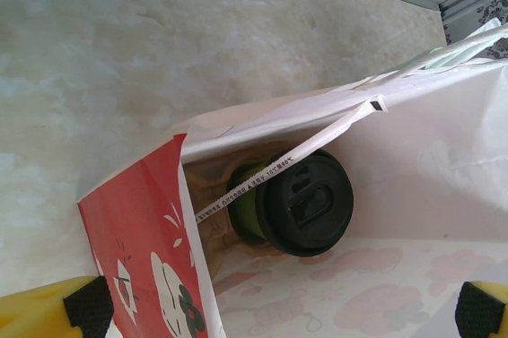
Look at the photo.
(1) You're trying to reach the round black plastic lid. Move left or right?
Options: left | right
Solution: right
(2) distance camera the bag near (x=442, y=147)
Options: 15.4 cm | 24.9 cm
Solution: 24.9 cm
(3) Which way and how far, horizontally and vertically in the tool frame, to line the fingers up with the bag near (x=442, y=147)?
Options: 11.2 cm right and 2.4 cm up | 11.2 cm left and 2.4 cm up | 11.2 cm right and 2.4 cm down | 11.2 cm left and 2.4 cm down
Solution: 11.2 cm right and 2.4 cm down
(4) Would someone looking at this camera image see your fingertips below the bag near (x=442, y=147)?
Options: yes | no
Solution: yes
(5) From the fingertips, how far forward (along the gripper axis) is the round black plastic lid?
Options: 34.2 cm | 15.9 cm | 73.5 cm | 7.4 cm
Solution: 15.9 cm
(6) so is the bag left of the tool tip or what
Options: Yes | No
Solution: No
